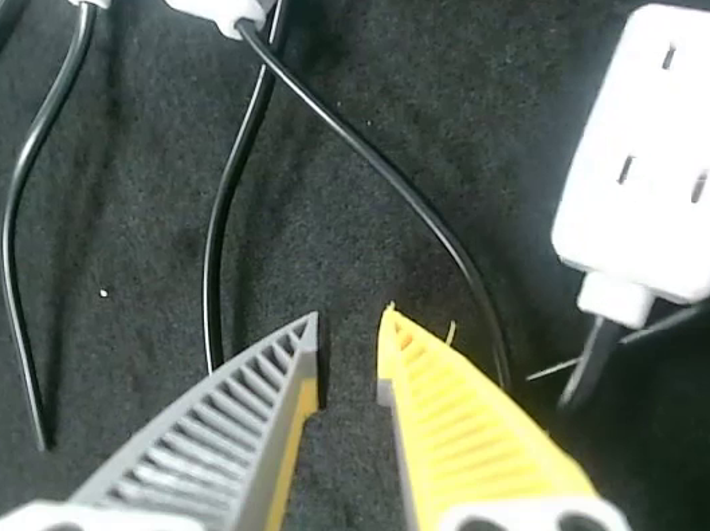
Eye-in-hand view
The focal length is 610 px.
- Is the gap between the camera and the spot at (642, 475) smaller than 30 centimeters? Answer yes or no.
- yes
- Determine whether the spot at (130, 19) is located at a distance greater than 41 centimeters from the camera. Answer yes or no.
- no
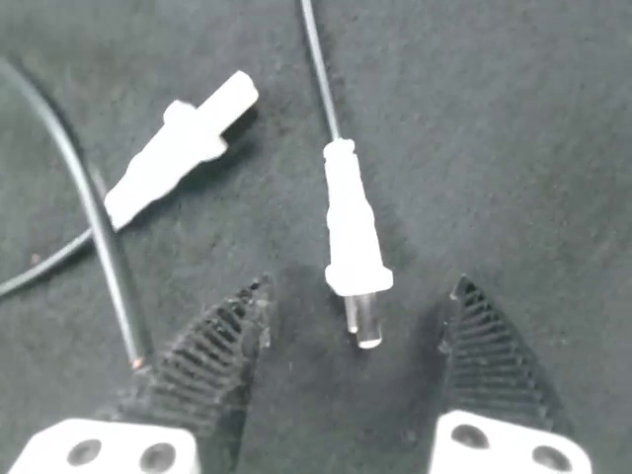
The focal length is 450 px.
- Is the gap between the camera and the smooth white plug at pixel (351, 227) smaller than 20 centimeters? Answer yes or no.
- yes
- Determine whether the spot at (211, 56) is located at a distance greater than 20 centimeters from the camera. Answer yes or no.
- no
